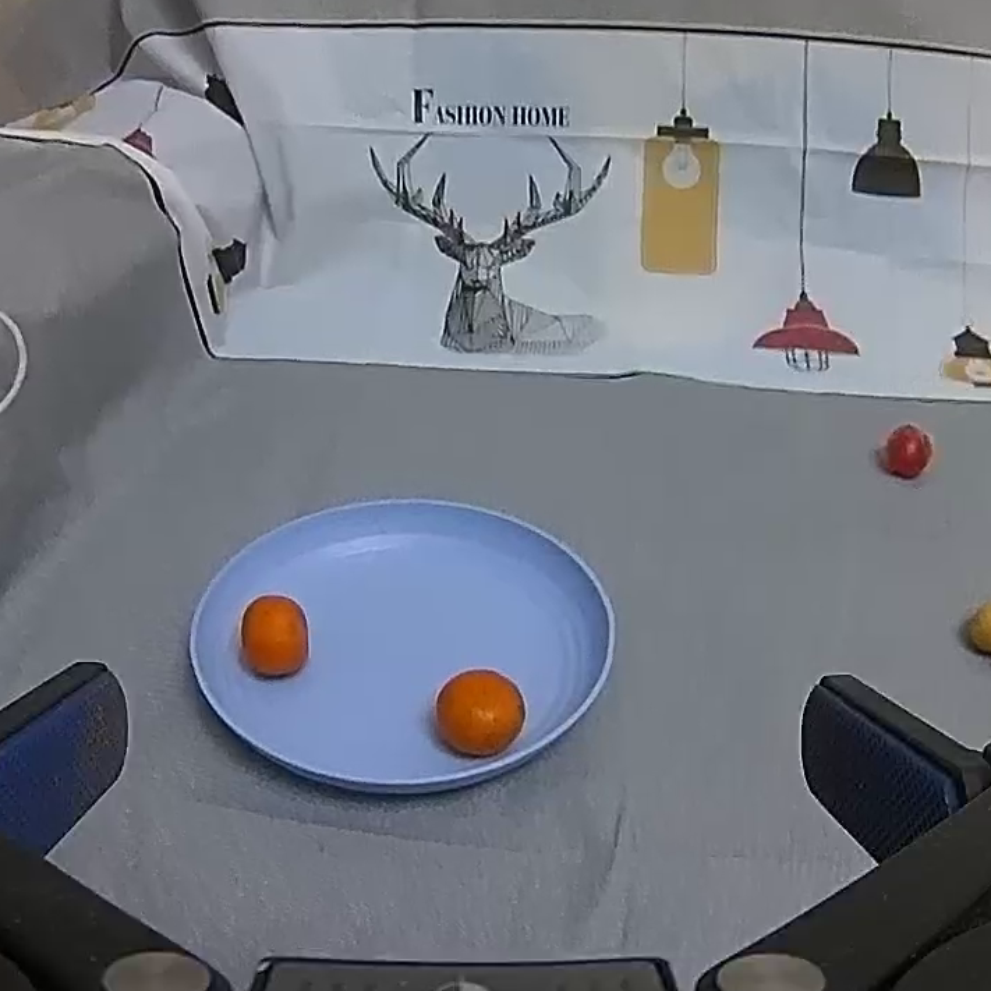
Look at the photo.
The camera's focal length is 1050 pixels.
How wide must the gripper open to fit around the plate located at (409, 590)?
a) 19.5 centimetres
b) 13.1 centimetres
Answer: a
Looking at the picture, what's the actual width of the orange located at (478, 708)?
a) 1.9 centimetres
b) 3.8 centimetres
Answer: b
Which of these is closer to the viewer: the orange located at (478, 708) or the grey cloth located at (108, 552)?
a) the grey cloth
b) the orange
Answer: b
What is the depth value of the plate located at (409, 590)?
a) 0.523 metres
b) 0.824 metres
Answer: a
